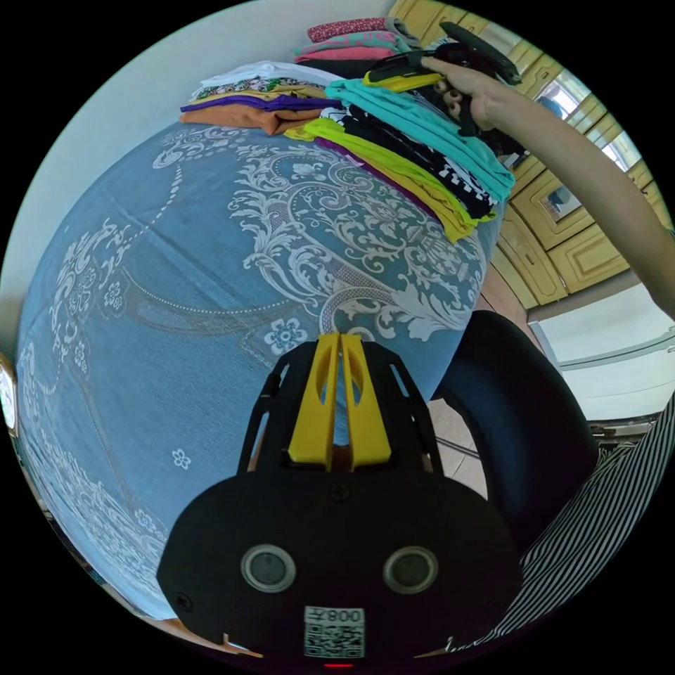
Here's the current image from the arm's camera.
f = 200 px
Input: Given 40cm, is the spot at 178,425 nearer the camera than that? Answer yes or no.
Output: Yes
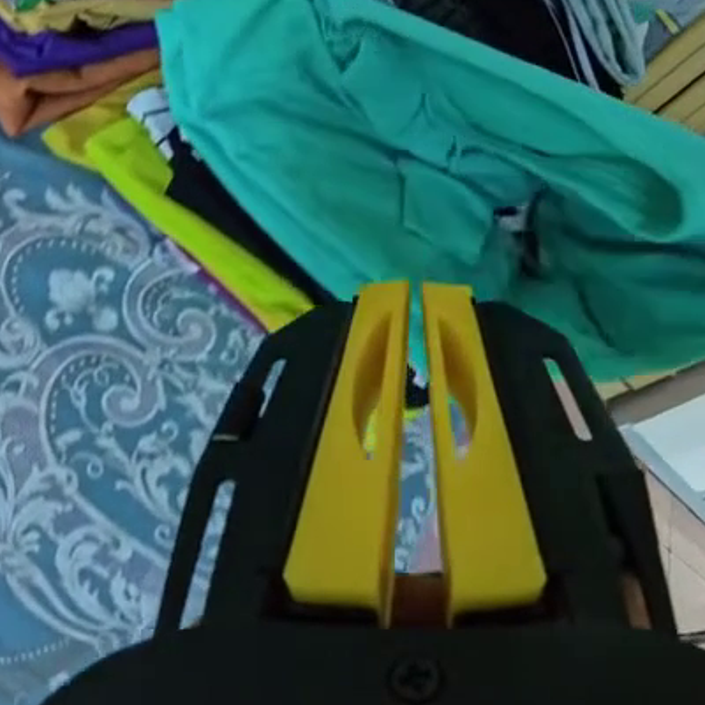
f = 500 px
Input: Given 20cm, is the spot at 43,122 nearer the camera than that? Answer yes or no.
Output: No
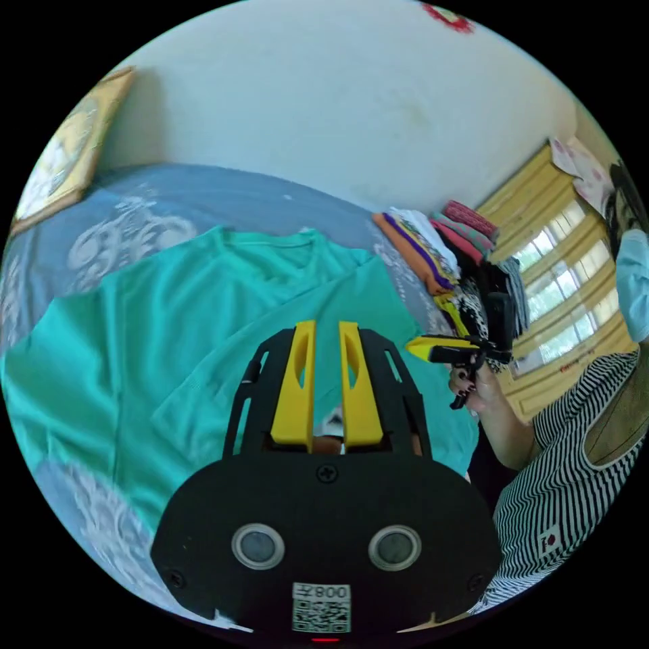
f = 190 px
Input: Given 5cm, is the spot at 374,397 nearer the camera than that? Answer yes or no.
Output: No
